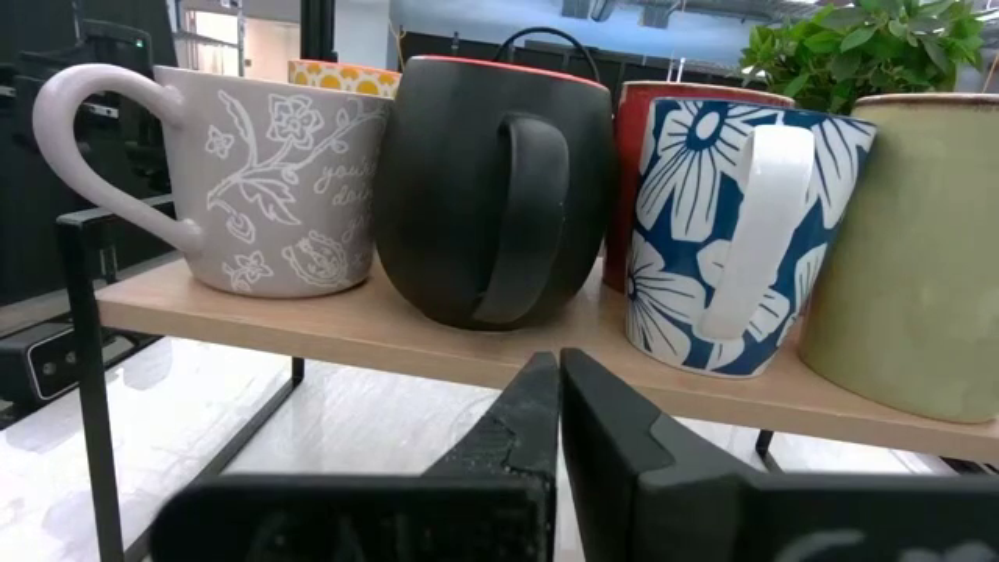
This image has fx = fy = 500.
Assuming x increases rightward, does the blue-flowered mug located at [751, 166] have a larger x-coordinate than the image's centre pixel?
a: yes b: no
a: yes
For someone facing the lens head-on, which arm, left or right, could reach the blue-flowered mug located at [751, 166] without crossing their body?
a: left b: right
a: left
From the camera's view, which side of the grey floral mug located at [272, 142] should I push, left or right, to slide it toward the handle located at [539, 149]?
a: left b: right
a: left
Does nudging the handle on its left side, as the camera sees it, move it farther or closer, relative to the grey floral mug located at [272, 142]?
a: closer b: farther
b: farther
